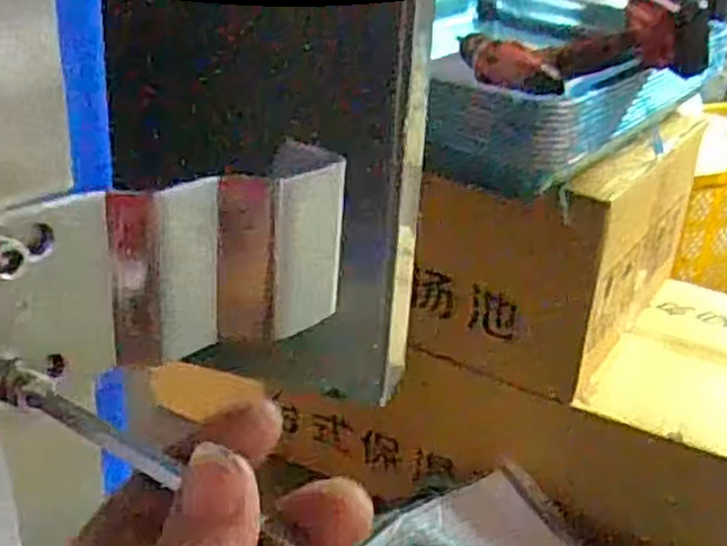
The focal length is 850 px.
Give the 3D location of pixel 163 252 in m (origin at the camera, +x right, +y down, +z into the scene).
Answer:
(-0.056, -0.006, 0.254)

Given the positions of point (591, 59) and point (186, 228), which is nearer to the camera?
point (186, 228)

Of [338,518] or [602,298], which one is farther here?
[602,298]

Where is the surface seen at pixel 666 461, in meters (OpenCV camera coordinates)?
(0.325, 0.203, 0.873)

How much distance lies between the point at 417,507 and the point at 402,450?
129mm

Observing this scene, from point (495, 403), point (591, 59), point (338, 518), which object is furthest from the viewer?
point (495, 403)

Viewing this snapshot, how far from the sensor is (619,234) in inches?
32.59

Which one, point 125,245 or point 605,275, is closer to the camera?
point 125,245

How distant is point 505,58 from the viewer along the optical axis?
2.618 feet

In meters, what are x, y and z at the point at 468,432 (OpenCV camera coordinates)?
(0.122, 0.185, 0.970)

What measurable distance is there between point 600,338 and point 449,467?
241mm

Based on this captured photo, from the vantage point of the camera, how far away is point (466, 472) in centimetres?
96.7

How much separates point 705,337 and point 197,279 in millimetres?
952

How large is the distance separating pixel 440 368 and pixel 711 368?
0.332 meters

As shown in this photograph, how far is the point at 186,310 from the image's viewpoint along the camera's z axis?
26.6 centimetres

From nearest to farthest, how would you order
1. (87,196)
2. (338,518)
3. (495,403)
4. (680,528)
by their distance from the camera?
1. (338,518)
2. (87,196)
3. (680,528)
4. (495,403)

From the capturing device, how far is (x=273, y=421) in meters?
0.221

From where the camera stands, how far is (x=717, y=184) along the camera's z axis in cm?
132.9

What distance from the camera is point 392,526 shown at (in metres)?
0.862

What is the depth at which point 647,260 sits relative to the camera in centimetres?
97.4

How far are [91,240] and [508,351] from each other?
710 millimetres

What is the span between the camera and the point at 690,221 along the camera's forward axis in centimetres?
137.6

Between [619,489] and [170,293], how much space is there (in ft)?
2.514
